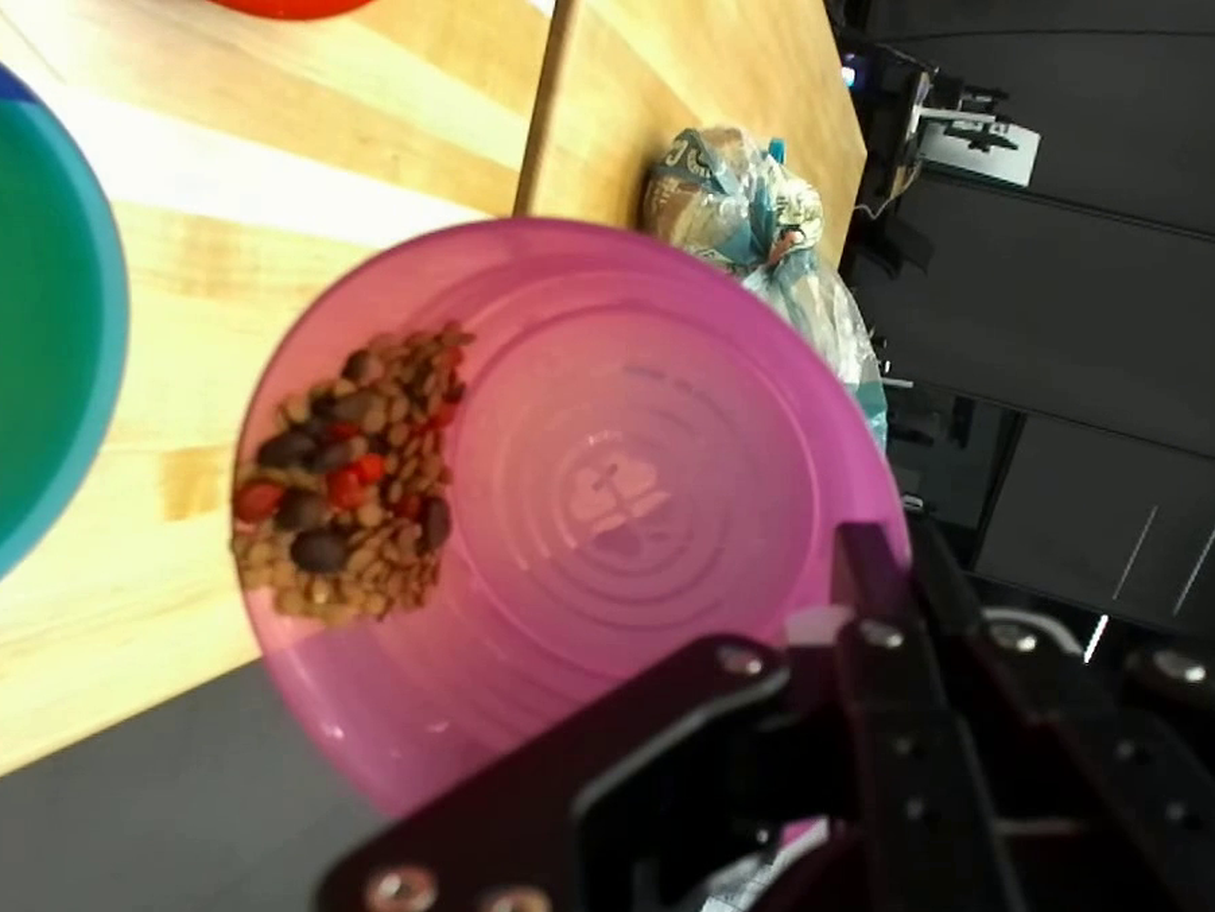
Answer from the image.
(1) Pushed sideways the long way to the frame's border, which border does the grain mix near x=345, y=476 hit, left or right?
Solution: right
(2) In a list sorted by increasing x-coordinate, would an object exactly at the image centre come after or before the grain mix?
Solution: after
